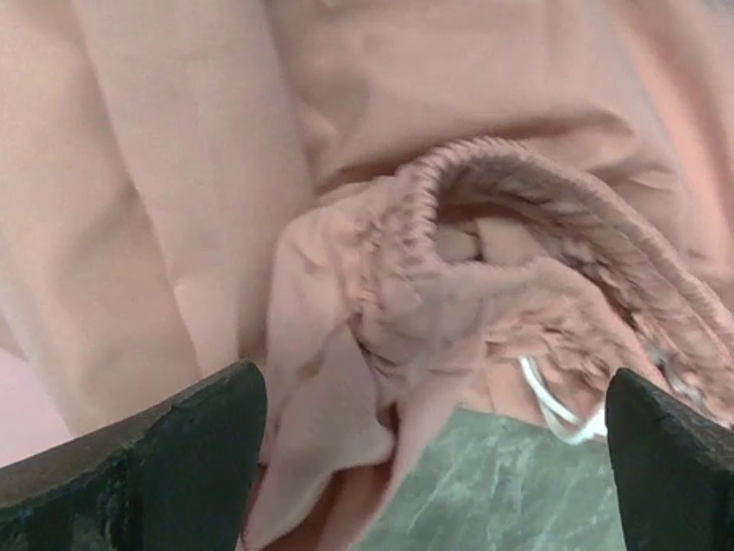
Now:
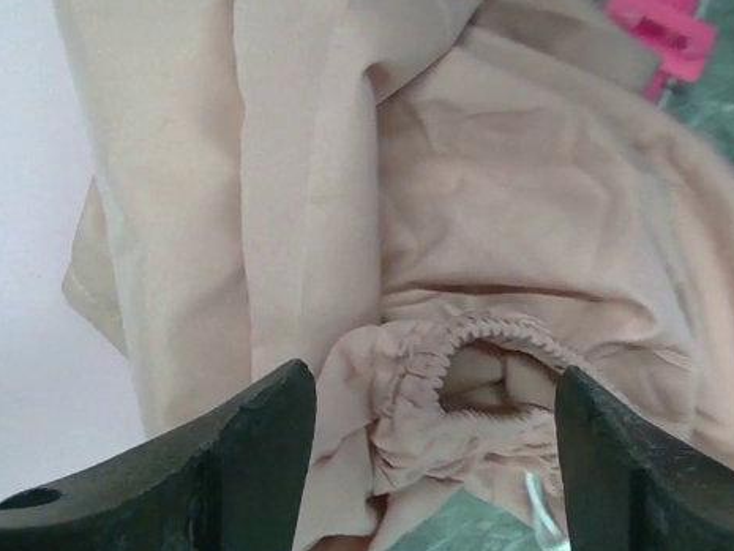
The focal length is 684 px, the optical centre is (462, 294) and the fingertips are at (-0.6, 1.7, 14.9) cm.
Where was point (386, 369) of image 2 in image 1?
[351, 250]
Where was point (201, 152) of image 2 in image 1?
[26, 38]
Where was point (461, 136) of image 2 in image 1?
out of view
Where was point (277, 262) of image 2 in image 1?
[171, 157]
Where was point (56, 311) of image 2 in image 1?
out of view
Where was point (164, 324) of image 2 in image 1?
[45, 273]
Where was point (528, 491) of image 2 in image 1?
[530, 385]
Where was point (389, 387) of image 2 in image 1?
[362, 268]
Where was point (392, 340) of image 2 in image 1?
[347, 216]
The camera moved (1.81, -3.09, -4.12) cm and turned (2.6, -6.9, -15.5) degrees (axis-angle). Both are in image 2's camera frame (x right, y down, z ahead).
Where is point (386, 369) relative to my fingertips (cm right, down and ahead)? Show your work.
Same point in image 1: (351, 250)
Lens distortion: small
Corrected for the turn = (351, 250) rotated by (-2.6, 6.9, 15.5) degrees = (445, 264)
Disparity in y = 264 - 369 = -105 px
Pixels from centre = 264 - 294 = -30 px
Depth = (focal length × move down - pixels from centre × move ahead) / disparity = (684 × (-3.09) - (-30) × (-4.12)) / (-105) = (-2113.56 - 123.6) / (-105) = -2237.16 / (-105) = 21.3 cm
Right of the camera = (x - centre x) × depth / focal length = (386 - 462) × 21.3 / 684 = -2.4 cm
Down from the camera = (y - centre y) × depth / focal length = (369 - 294) × 21.3 / 684 = 2.3 cm
From the fingertips = (right, down, depth) - fingertips = (-2.4, 2.3, 21.3) - (-0.6, 1.7, 14.9) = (-1.8, 0.6, 6.4) cm
Between the fingers? no
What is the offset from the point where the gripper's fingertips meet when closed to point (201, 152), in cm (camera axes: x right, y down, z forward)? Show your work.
Same point in image 1: (26, 38)
Lens distortion: small
Corrected for the turn = (26, 38) rotated by (-2.6, 6.9, 15.5) degrees = (211, -2)
Disparity in y = -2 - 152 = -154 px
Pixels from centre = -2 - 294 = -296 px
Depth = (focal length × move down - pixels from centre × move ahead) / disparity = (684 × (-3.09) - (-296) × (-4.12)) / (-154) = (-2113.56 - 1219.52) / (-154) = -3333.08 / (-154) = 21.6 cm
Right of the camera = (x - centre x) × depth / focal length = (201 - 462) × 21.6 / 684 = -8.2 cm
Down from the camera = (y - centre y) × depth / focal length = (152 - 294) × 21.6 / 684 = -4.5 cm
From the fingertips = (right, down, depth) - fingertips = (-8.2, -4.5, 21.6) - (-0.6, 1.7, 14.9) = (-7.6, -6.2, 6.7) cm
Between the fingers? no
